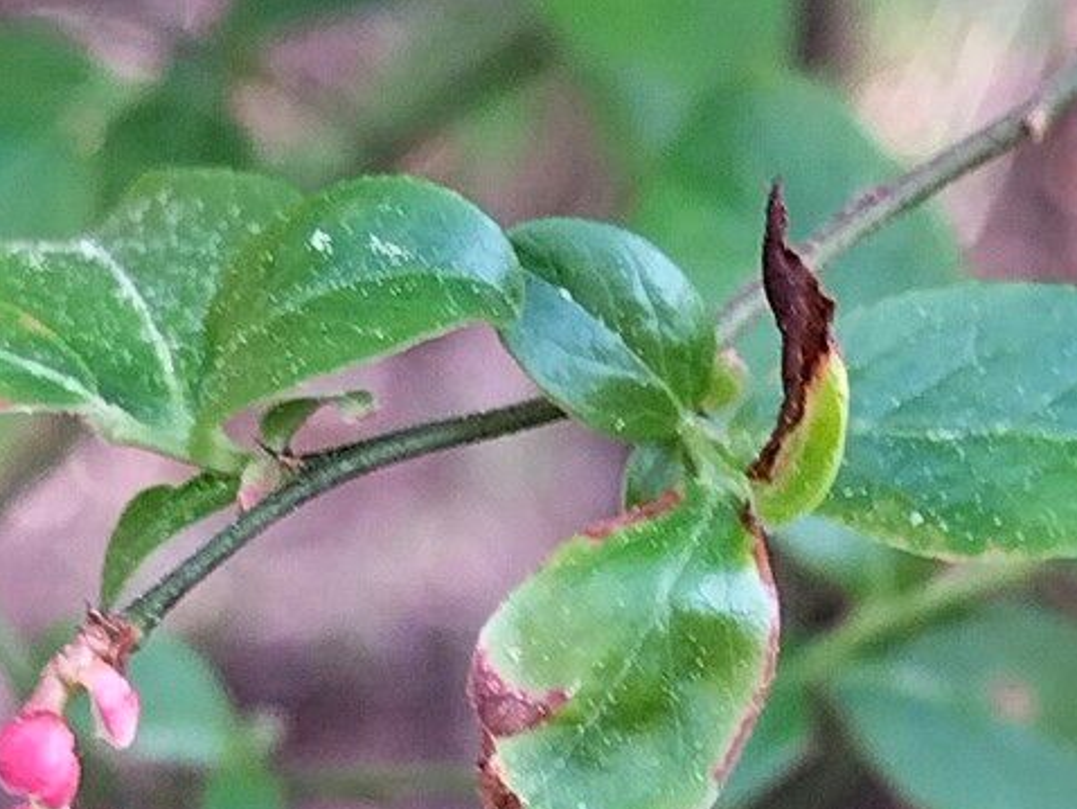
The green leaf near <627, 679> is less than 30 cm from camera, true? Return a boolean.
true
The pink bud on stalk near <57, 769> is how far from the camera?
approx. 11.5 cm
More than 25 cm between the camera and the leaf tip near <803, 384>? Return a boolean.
false
